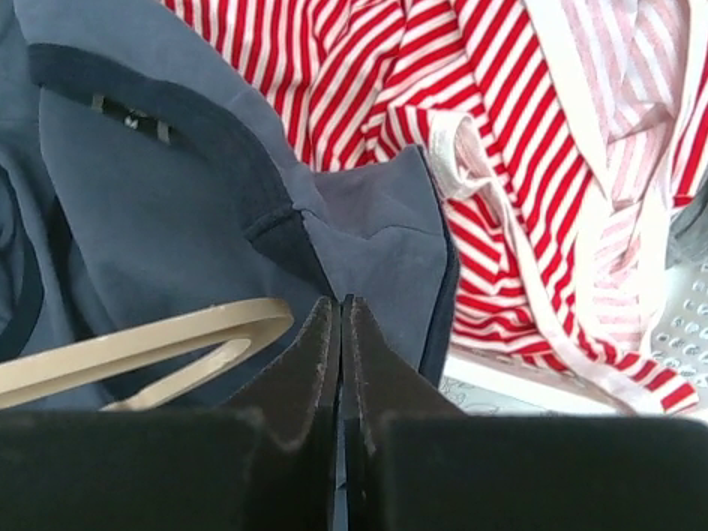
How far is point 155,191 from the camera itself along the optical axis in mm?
256

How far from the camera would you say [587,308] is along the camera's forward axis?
0.922 ft

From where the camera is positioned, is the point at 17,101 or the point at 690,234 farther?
the point at 690,234

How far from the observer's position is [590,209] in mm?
273

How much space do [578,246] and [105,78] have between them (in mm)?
219

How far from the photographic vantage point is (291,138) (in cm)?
29.5

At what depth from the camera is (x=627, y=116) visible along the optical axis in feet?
0.883

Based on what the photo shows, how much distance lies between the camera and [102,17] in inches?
8.94

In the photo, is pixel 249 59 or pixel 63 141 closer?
pixel 63 141

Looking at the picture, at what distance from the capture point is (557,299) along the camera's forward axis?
0.275m

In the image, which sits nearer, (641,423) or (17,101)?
(641,423)

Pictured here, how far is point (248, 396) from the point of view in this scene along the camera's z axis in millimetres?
85

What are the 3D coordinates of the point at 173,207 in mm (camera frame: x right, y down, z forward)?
(-79, -25, 255)

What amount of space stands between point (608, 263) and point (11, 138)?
30.9 cm

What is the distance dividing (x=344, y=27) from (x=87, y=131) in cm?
13.1

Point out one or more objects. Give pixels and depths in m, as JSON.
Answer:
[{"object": "striped garment", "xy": [528, 93], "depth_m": 0.261}]

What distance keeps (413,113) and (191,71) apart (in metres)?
0.094

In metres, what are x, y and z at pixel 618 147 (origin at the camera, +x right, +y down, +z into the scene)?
(0.123, -0.055, 0.272)
